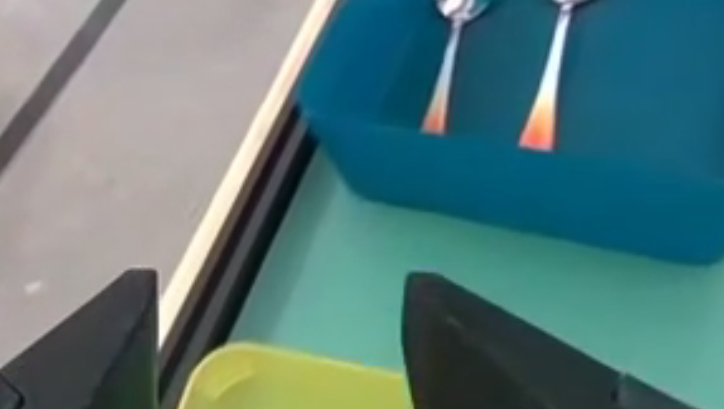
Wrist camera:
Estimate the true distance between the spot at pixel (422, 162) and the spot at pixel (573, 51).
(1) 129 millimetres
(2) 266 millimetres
(1)
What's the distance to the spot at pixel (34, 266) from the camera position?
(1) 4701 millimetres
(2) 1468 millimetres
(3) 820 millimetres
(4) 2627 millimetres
(2)
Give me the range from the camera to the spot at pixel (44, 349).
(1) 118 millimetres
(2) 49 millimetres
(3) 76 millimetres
(3)
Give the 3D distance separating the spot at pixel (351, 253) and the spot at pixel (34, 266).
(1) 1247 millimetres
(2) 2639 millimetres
(1)
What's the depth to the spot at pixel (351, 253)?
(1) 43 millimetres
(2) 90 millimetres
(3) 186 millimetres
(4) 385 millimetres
(4)
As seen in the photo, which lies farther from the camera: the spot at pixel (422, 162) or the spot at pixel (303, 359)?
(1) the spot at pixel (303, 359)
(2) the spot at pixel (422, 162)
(2)
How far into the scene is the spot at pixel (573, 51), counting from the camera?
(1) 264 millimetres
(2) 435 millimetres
(2)
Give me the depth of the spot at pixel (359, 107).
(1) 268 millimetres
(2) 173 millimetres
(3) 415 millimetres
(3)
